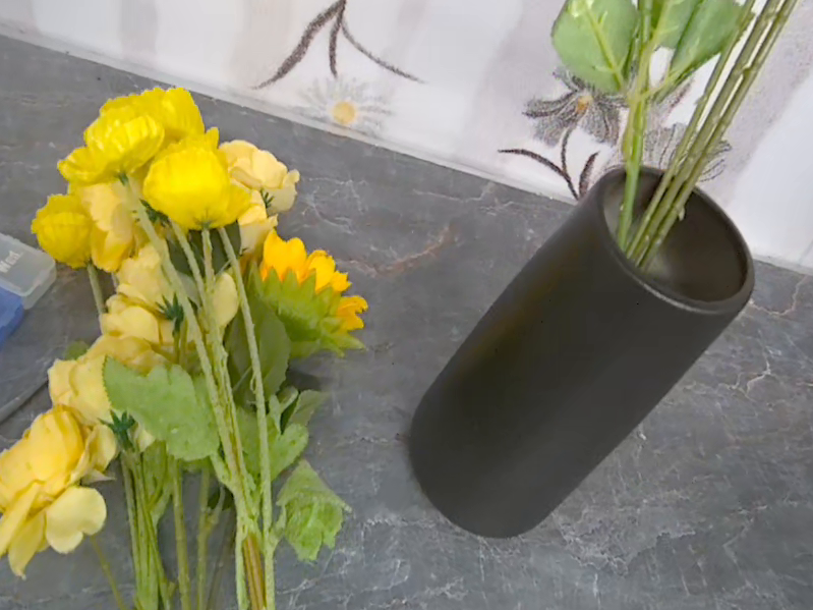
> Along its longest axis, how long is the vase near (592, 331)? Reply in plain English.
The longest measurement of the vase near (592, 331) is around 8.1 inches.
